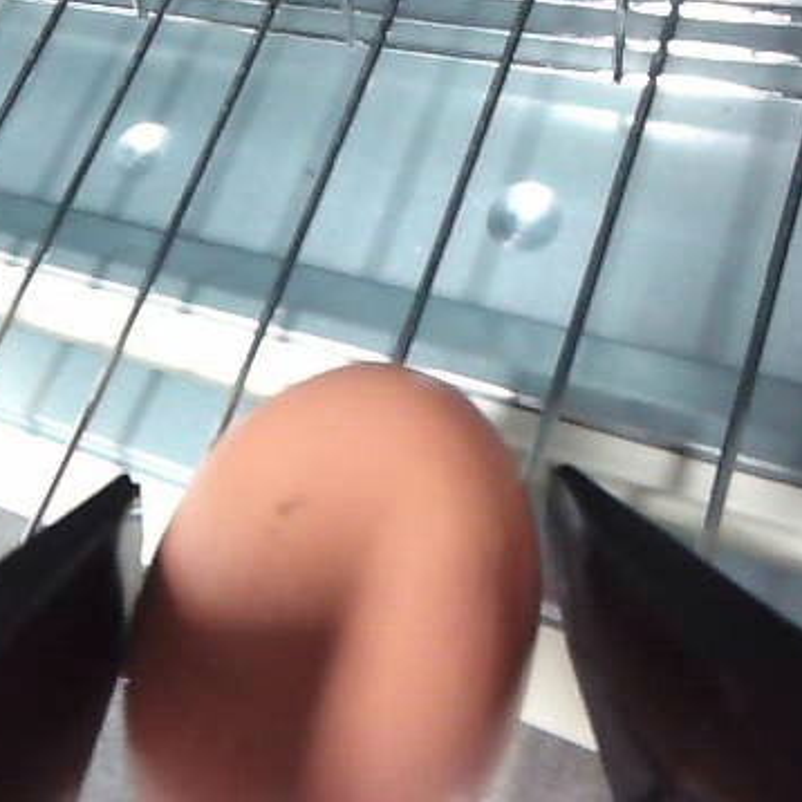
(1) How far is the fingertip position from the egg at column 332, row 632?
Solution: About 2.9 centimeters
